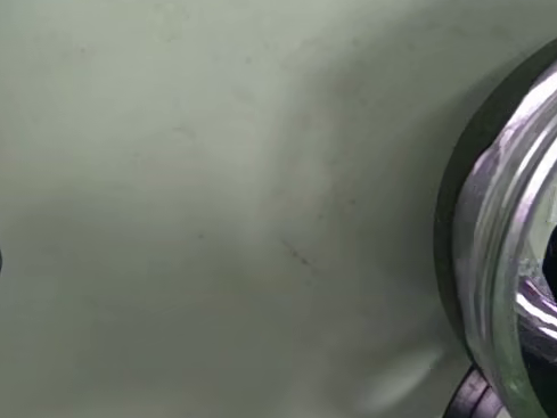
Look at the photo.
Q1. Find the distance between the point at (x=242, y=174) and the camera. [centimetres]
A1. 14.4

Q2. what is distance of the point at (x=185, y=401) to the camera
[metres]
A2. 0.153

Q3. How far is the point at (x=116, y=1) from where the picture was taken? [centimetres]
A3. 13.7

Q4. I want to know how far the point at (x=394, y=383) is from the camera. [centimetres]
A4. 15.4

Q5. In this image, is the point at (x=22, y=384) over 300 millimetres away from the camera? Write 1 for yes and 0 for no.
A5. 0

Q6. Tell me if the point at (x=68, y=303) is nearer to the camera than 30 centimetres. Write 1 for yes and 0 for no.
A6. 1

